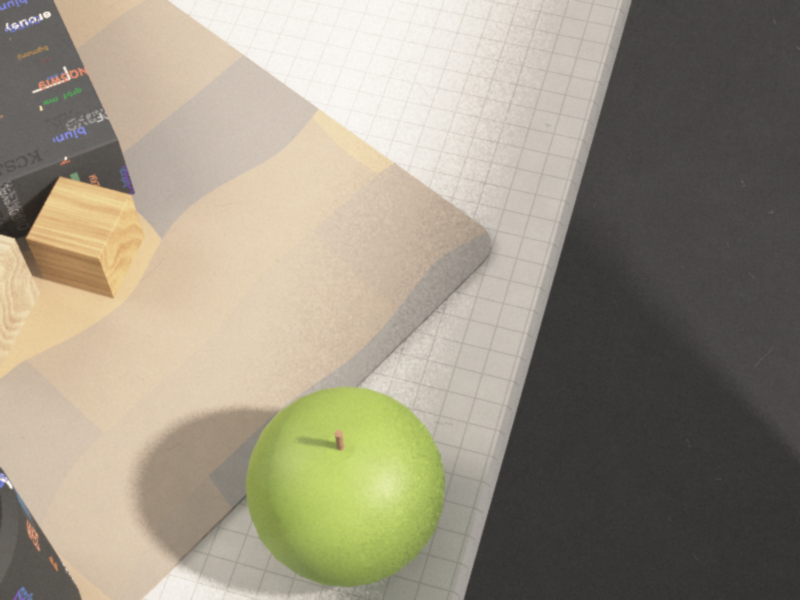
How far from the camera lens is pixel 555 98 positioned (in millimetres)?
593

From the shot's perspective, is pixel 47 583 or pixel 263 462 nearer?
pixel 47 583

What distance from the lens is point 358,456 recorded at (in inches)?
17.54

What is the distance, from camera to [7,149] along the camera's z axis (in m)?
0.537

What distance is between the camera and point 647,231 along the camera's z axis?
1.352 m

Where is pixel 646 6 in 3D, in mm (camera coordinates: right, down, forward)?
(260, -310, 1496)

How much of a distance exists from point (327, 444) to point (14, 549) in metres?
0.102

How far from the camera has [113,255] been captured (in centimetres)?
53.3

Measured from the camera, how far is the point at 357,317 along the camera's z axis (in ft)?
1.768

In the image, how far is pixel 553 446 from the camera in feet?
4.067

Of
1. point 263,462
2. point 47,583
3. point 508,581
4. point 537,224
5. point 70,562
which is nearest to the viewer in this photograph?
point 47,583

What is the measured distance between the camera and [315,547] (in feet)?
1.462

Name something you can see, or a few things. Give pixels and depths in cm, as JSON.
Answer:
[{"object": "cube", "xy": [86, 236], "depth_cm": 52.5}]

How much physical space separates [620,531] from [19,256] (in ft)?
2.560

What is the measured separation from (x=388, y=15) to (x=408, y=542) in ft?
0.857

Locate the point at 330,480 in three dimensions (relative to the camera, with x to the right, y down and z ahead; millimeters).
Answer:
(-22, 56, 443)

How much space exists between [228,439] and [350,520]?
0.289 ft

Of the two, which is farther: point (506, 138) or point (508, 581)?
point (508, 581)
